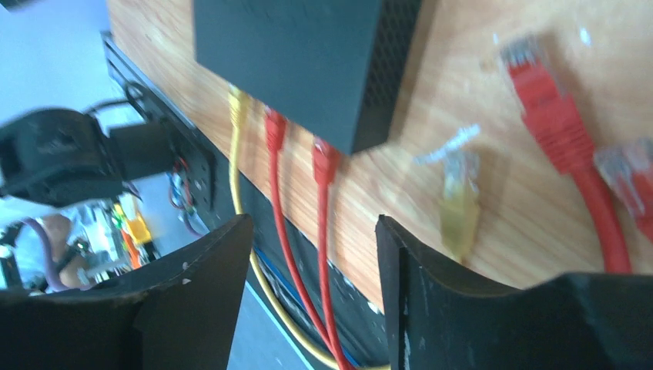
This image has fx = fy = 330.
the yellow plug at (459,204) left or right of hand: Right
